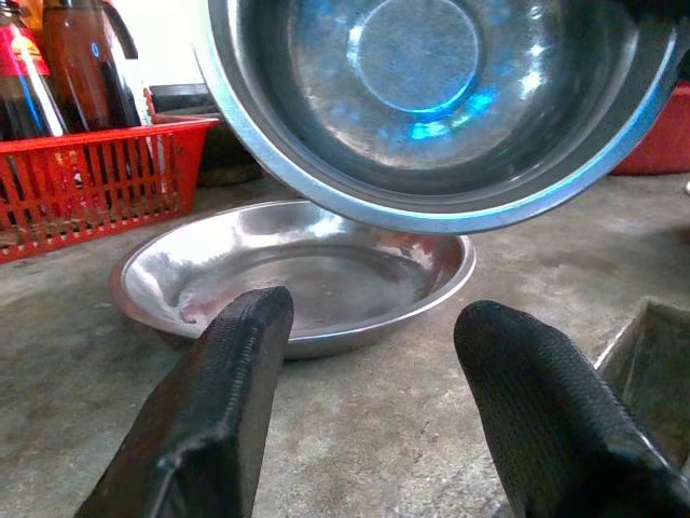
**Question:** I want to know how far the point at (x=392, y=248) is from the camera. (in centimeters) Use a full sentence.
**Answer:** From the viewpoint of this photo, the point at (x=392, y=248) is 28.8 centimeters away.

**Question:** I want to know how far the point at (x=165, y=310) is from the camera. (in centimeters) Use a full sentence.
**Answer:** From the viewpoint of this photo, the point at (x=165, y=310) is 21.7 centimeters away.

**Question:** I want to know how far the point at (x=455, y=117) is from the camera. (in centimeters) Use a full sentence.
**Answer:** From the viewpoint of this photo, the point at (x=455, y=117) is 17.3 centimeters away.

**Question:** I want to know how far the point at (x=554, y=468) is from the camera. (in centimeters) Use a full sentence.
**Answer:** From the viewpoint of this photo, the point at (x=554, y=468) is 6.2 centimeters away.

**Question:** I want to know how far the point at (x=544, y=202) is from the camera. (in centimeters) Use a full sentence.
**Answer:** From the viewpoint of this photo, the point at (x=544, y=202) is 13.3 centimeters away.

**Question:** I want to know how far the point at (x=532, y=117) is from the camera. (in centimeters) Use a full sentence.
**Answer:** From the viewpoint of this photo, the point at (x=532, y=117) is 16.6 centimeters away.

